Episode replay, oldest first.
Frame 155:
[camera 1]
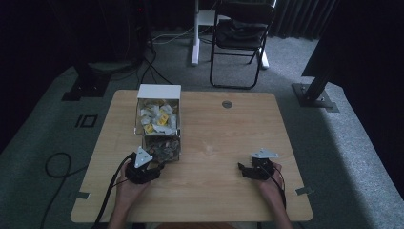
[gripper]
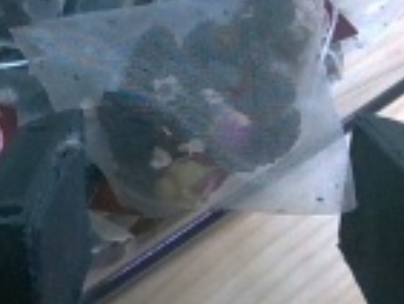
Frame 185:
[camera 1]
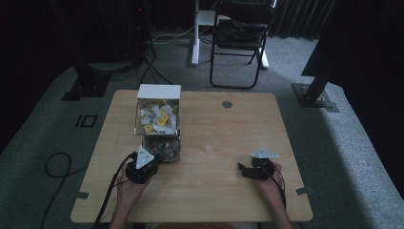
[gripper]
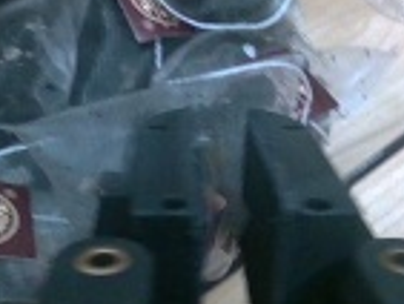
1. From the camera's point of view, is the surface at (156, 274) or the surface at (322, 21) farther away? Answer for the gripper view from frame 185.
The surface at (322, 21)
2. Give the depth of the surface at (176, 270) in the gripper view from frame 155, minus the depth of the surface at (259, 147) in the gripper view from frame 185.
7.6 centimetres
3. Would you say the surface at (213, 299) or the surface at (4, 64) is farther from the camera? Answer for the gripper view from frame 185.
The surface at (213, 299)
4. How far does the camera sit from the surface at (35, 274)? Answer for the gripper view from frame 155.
About 7.3 centimetres
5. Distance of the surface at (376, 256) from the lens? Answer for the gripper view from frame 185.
About 7.7 centimetres
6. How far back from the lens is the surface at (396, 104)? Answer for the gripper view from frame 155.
About 21.2 centimetres
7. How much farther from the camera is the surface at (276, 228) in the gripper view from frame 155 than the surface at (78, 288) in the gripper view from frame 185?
11.5 centimetres
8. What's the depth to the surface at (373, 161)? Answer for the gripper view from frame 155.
About 9.7 centimetres
